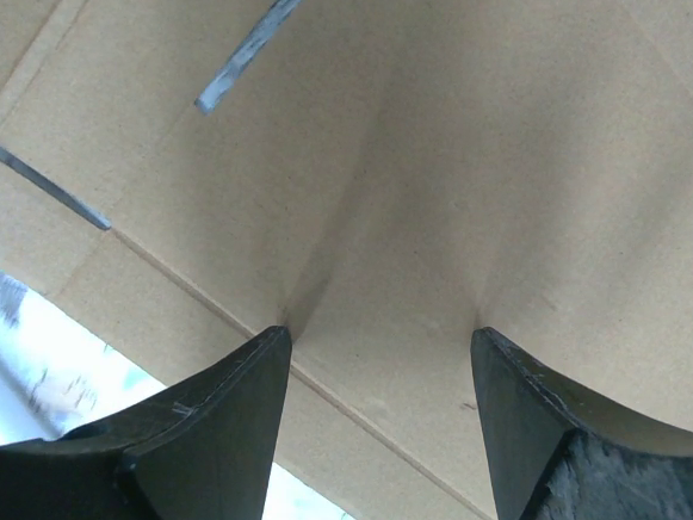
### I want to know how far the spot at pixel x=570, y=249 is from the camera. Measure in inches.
The depth is 5.6in.

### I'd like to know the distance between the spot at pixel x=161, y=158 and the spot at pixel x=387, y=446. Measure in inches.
Roughly 4.3in in a straight line.

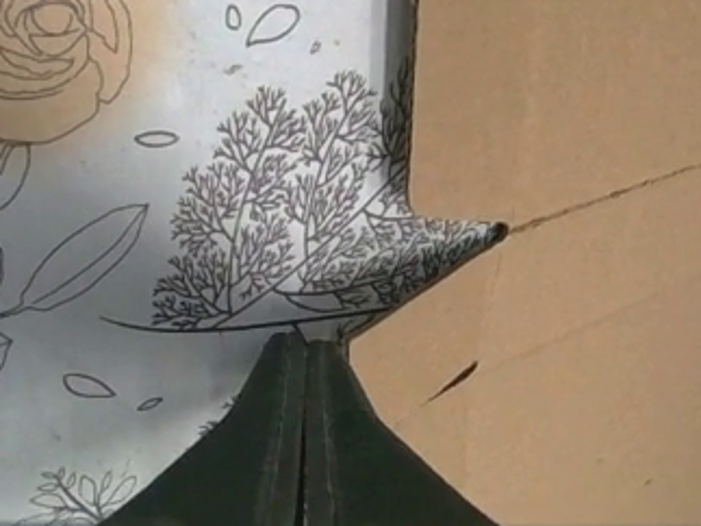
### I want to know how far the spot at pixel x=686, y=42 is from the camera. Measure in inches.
The depth is 7.1in.

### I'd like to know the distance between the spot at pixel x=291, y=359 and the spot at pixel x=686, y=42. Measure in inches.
Roughly 4.1in in a straight line.

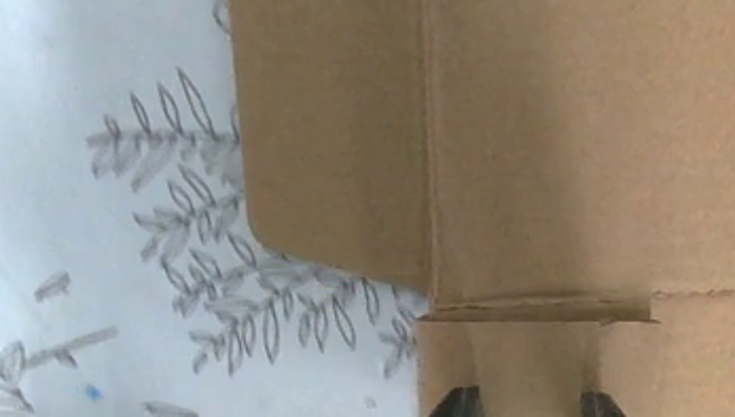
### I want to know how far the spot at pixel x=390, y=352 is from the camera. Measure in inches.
The depth is 6.0in.

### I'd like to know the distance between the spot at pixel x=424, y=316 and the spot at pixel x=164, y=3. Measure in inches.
Roughly 2.4in in a straight line.

